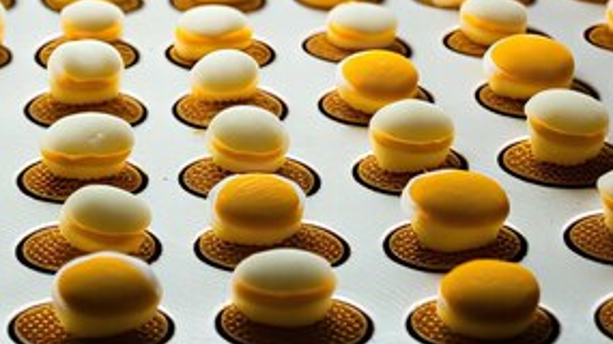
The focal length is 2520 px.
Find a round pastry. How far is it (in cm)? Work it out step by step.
Pixel: (454, 209)
Endpoints: (403, 205), (508, 213)
Size in the image = √((508 - 403)² + (213 - 205)²) = 105 px
Actual size ≈ 4.0 cm
Depth = focal length × actual size / size in the image = 2520 × 4.0 / 105 = 96.0 cm
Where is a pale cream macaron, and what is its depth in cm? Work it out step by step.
Pixel: (104, 295)
Endpoints: (52, 302), (160, 289)
Size in the image = √((160 - 52)² + (302 - 289)²) = 109 px
Actual size ≈ 3.9 cm
Depth = focal length × actual size / size in the image = 2520 × 3.9 / 109 = 90.2 cm
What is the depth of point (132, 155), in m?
1.036
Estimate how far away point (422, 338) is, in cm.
90.4
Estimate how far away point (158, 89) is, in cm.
109.2
